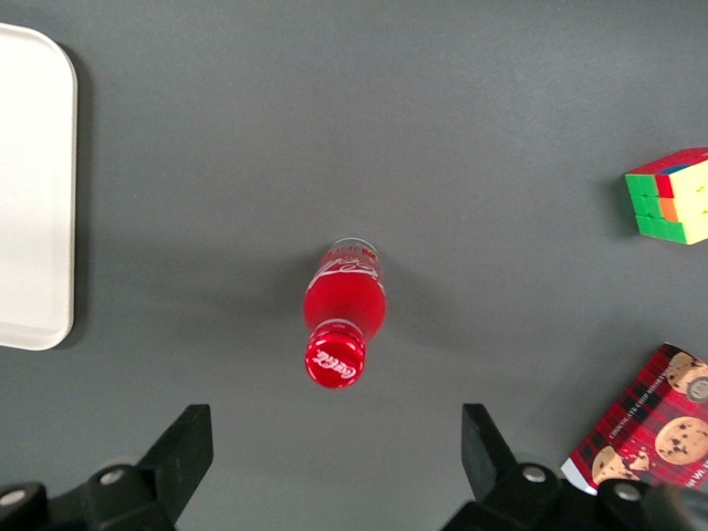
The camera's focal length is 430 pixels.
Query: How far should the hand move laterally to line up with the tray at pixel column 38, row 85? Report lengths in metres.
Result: left: 0.247
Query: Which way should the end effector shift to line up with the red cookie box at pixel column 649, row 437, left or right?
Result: right
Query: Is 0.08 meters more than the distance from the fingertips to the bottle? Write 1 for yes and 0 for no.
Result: 0
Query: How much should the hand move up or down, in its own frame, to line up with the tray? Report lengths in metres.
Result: up: 0.172
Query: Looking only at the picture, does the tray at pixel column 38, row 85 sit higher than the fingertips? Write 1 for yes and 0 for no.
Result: 1
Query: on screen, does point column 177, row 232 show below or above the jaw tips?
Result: above
